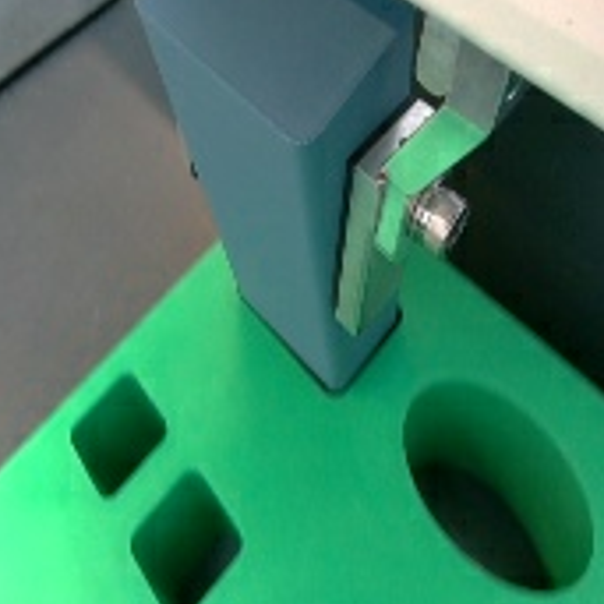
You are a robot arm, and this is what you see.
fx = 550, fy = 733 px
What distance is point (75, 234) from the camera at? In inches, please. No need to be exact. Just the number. 11
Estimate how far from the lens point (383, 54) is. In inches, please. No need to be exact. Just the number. 4
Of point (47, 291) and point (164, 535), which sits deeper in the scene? point (47, 291)
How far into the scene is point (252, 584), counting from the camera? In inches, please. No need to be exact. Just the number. 6
